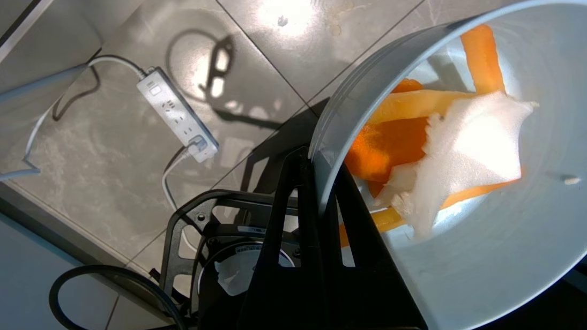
What depth would a depth sensor at the camera report for pixel (294, 57)? Round it. Spell it out. Answer: Seventy-six centimetres.
What depth would a depth sensor at the camera report for the power strip seen at (178, 114)? Round it. Spell it out. Answer: Seventy-four centimetres.
What depth would a depth sensor at the camera report for pixel (249, 148)? Round it. Spell it out. Answer: Eighty-two centimetres.
What depth would a depth sensor at the camera report for pixel (355, 24)? Round it. Spell it out. Answer: Seventy-five centimetres.
What depth would a depth sensor at the camera report for pixel (298, 126)? Round it. Spell it out. Answer: Eighty-two centimetres.
